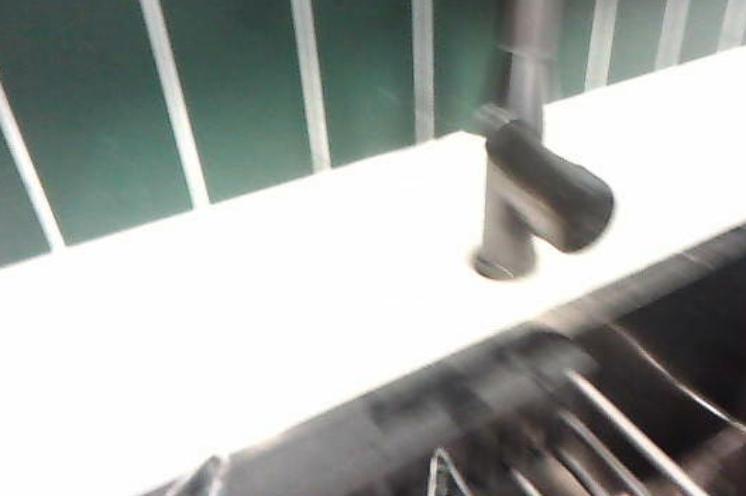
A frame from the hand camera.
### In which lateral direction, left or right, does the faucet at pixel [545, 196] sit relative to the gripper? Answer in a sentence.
The side of the gripper that the faucet at pixel [545, 196] is on is the right.

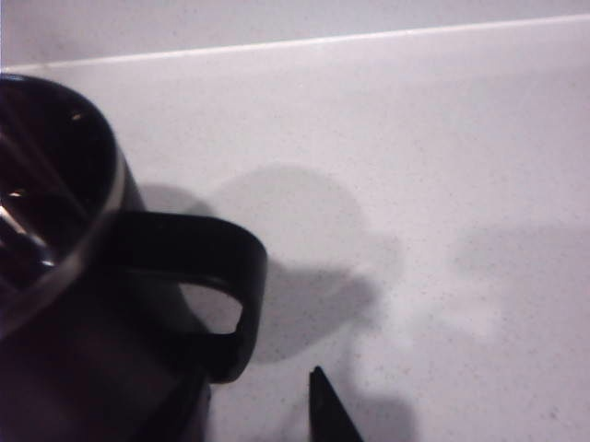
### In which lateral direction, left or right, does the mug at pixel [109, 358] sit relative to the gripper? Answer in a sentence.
The side of the gripper that the mug at pixel [109, 358] is on is the left.

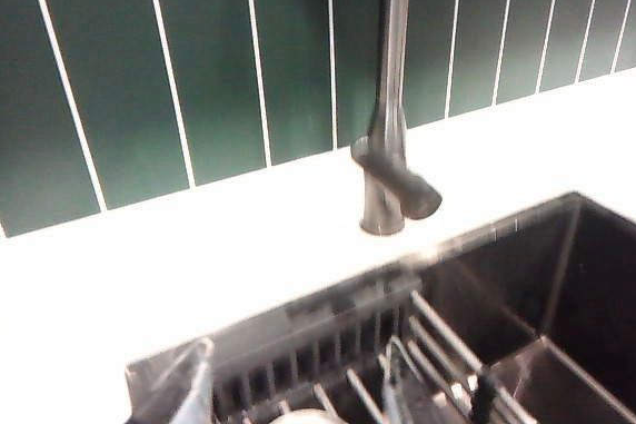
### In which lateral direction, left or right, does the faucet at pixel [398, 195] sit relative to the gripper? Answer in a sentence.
The side of the gripper that the faucet at pixel [398, 195] is on is the right.

